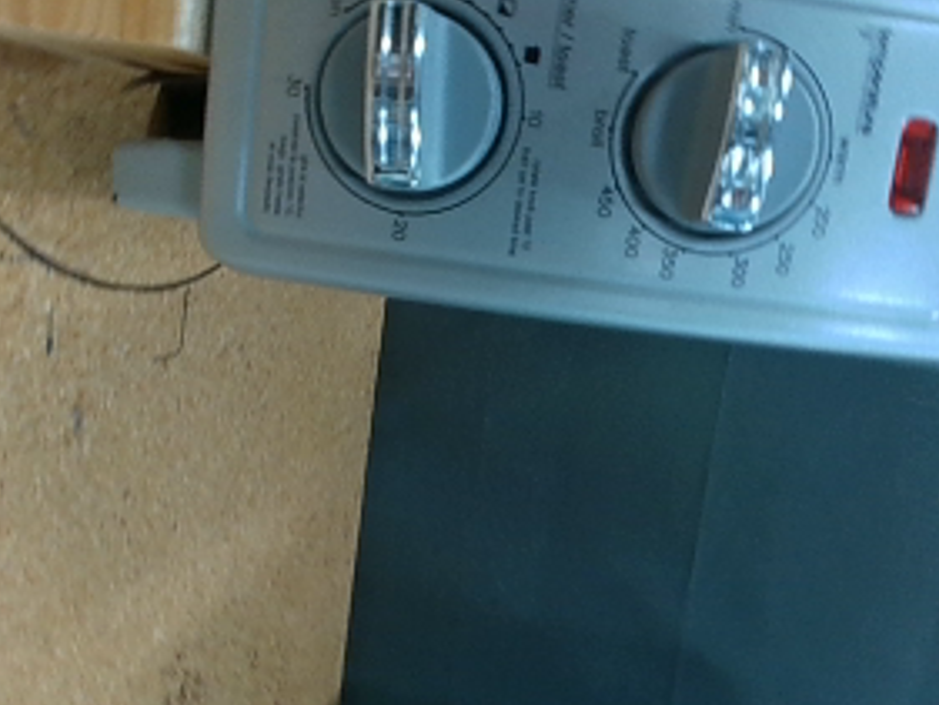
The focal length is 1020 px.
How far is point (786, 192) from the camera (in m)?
0.199
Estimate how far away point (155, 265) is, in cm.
33.6
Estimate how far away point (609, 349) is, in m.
0.556
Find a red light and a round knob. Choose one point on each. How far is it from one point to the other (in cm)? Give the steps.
Red light: at (910, 182), depth ≈ 20.6 cm
Round knob: at (409, 81), depth ≈ 18.5 cm
Difference in the image plane ≈ 9.9 cm
Depth difference = 20.6 - 18.5 = 2.1 cm
Distance = √(difference in the image plane² + depth difference²) = √(9.9² + 2.1²) = 10.1 cm
